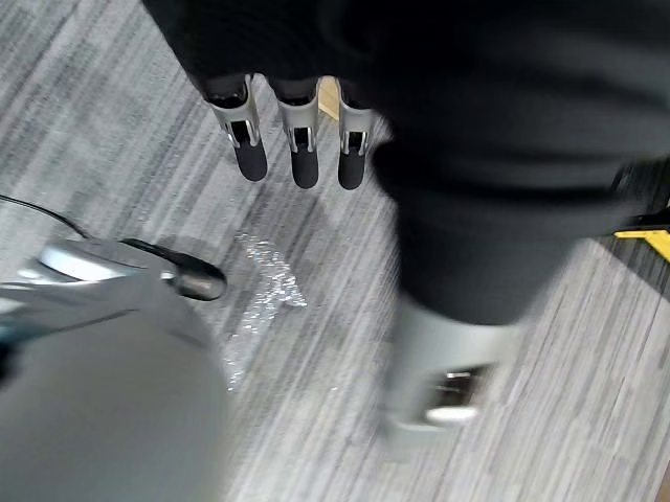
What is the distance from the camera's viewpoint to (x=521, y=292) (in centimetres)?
10.3

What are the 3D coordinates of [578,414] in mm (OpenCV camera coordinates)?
(637, 421, 855)

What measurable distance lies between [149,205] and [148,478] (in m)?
0.522

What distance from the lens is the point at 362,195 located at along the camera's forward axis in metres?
0.660

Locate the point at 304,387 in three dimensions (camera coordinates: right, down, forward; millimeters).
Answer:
(-80, 265, 654)

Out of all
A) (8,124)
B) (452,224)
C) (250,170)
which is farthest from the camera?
(8,124)

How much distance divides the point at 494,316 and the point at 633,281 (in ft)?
3.668

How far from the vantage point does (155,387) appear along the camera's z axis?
18.9cm

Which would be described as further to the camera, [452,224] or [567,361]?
[567,361]

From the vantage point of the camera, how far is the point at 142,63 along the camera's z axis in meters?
0.562

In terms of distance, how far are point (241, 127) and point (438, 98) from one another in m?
0.082

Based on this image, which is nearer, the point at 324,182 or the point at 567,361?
the point at 324,182

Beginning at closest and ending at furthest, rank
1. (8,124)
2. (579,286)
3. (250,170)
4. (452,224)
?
(452,224) < (250,170) < (8,124) < (579,286)

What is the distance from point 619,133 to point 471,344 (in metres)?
0.078

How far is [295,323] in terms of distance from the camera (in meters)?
0.645

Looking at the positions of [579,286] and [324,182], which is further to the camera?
[579,286]

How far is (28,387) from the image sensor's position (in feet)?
0.461

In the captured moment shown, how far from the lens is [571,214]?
0.263 feet

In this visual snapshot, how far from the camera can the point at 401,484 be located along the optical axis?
0.718 m

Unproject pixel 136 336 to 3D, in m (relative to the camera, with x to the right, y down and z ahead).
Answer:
(-0.138, 0.052, 0.213)

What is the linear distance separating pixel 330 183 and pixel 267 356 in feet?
1.202

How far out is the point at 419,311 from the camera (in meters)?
0.115

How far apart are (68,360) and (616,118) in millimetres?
233
